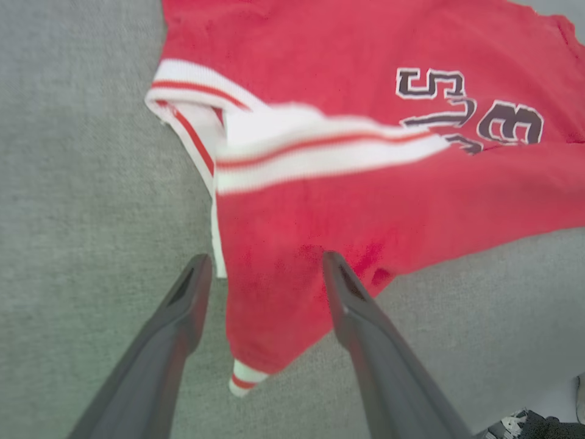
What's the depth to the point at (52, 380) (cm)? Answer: About 10.1 cm from the camera.
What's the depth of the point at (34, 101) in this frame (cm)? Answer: 11.2 cm.
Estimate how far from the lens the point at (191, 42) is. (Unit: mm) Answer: Its depth is about 139 mm.
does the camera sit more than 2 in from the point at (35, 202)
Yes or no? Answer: Yes.
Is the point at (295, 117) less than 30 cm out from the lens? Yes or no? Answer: Yes.
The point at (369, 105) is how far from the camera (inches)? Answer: Estimated at 6.8 in.
